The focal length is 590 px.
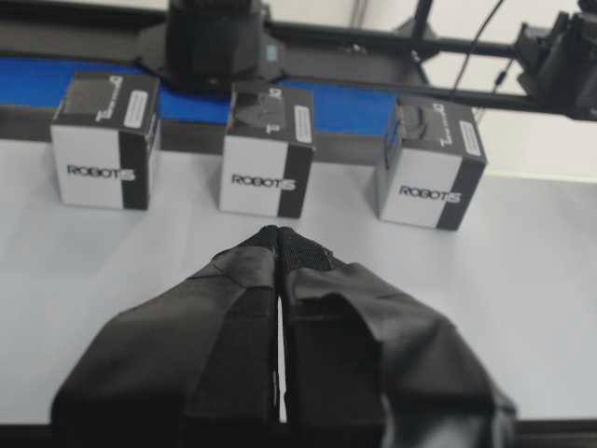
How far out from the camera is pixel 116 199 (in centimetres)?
33.9

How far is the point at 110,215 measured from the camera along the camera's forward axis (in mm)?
340

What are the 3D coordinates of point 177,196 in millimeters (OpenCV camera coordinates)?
(-67, -14, 360)

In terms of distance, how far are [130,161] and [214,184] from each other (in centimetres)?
6.6

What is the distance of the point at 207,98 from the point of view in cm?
73.2

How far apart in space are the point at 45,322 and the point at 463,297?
0.712 ft

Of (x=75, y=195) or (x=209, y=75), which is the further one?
(x=209, y=75)

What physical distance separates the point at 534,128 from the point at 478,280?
71.61 inches

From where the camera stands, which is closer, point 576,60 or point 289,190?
point 289,190

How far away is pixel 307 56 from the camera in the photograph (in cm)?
89.5

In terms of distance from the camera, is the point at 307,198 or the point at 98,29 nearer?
the point at 307,198

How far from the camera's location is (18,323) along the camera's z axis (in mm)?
276

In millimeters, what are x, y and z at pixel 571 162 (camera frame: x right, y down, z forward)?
(1000, -202, 2085)

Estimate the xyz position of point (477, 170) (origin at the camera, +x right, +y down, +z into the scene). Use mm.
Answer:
(109, -29, 342)

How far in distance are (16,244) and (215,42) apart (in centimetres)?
49.1

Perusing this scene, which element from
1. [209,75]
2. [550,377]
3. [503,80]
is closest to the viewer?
[550,377]

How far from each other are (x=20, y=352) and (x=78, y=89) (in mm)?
148

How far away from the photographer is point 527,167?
6.856 feet

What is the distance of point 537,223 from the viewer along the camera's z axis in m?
0.389

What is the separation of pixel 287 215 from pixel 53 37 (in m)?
0.604

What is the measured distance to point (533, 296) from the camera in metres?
0.336

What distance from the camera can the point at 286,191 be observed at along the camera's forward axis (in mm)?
344

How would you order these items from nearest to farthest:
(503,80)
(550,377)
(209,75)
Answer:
(550,377) → (209,75) → (503,80)
